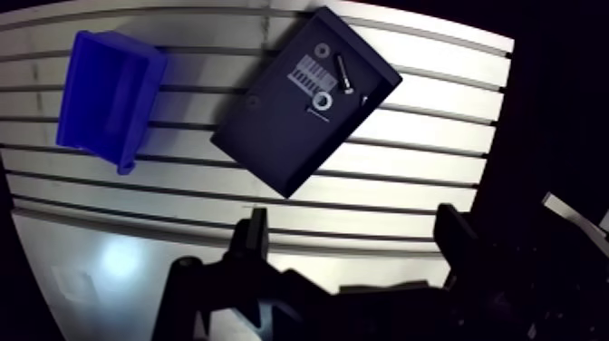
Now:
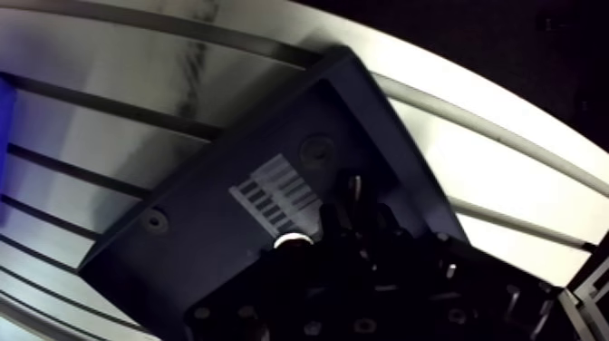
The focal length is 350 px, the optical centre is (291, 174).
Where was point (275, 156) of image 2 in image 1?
[304, 55]
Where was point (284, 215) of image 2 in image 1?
[314, 83]
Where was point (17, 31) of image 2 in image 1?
[169, 24]
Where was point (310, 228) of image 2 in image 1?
[326, 88]
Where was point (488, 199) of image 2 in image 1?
[410, 61]
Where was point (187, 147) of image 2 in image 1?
[265, 62]
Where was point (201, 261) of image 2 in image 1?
[278, 122]
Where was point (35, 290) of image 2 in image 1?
[162, 195]
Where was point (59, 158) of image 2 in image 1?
[196, 84]
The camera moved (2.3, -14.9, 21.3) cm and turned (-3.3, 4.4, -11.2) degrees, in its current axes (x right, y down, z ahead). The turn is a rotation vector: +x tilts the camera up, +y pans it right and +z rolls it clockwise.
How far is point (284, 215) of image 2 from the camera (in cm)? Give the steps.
Same point in image 1: (314, 83)
Lens distortion: small
Corrected for the turn = (314, 83) rotated by (3.3, -4.4, 11.2) degrees = (307, 65)
Parallax in y = 65 - 215 = -150 px
Pixels from centre = 65 - 174 = -109 px
Depth = (focal length * move down - pixels from centre * move ahead) / parallax = (350 * (-14.9) - (-109) * 21.3) / (-150) = (-5215 - (-2321.7)) / (-150) = -2893.3 / (-150) = 19.3 cm
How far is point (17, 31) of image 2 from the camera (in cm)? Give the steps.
Same point in image 1: (169, 24)
Lens distortion: too large to triangulate
Estimated depth: about 14.3 cm
